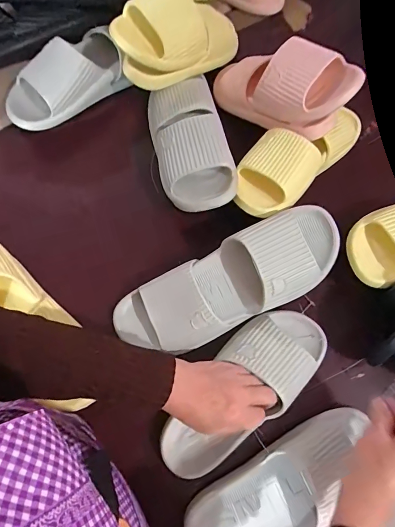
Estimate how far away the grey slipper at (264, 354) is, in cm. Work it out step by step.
Edge pixels: (305, 315), (180, 477)
True span parallel to the image plane ≈ 25.7 cm
Apparent span = √((305 − 180)² + (477 − 315)²) = 205 px
Focal length ≈ 360 px
Distance from the camera = focal length × true span / apparent span = 360 × 25.7 / 205 = 45.1 cm
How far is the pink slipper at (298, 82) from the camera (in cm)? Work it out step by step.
Edge pixels: (218, 73), (333, 121)
True span parallel to the image plane ≈ 18.4 cm
Apparent span = √((333 − 218)² + (121 − 73)²) = 125 px
Distance from the camera = focal length × true span / apparent span = 360 × 18.4 / 125 = 53.0 cm
